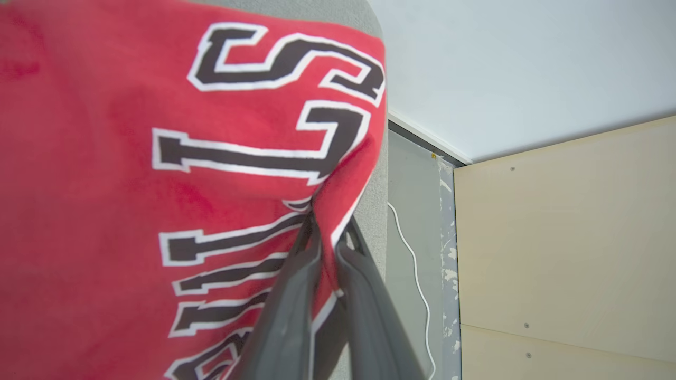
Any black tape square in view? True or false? false
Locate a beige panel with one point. (570, 237)
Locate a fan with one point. not in view
